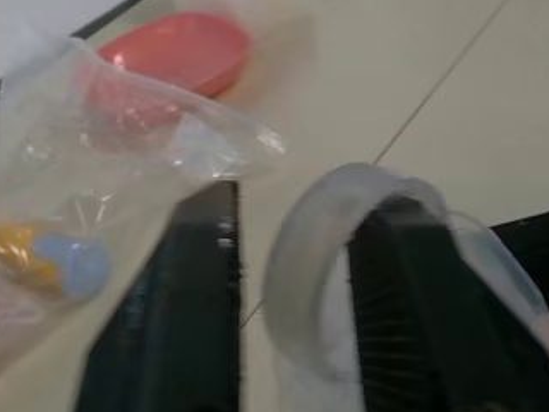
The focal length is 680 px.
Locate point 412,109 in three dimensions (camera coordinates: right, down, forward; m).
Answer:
(0.095, -0.068, 0.476)

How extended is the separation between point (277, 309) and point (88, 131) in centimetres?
41.1

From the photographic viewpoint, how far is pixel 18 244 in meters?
0.396

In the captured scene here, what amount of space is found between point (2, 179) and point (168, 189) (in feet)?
0.409

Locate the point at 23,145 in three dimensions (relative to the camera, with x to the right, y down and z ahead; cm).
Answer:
(-18.8, -4.5, 49.0)

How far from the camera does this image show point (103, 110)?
19.19 inches

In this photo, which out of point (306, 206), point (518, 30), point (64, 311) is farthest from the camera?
point (518, 30)

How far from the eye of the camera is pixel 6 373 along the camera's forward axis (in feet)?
1.220

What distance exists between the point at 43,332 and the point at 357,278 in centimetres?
33.1

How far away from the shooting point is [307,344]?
105 millimetres

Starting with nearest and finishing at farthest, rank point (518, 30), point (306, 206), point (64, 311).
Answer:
point (306, 206), point (64, 311), point (518, 30)

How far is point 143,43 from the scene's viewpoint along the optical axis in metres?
0.573

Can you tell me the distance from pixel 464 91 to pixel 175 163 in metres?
0.208

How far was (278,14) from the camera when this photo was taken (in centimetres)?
59.0

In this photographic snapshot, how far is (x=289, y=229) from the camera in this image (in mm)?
103

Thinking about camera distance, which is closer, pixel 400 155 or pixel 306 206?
pixel 306 206

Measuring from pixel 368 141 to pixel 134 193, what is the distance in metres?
0.160

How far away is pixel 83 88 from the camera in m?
0.499

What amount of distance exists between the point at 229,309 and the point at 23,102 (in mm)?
502

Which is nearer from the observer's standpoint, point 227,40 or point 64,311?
point 64,311

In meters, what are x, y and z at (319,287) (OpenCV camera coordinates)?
(0.006, 0.012, 0.099)

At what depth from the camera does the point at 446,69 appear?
50.4 cm
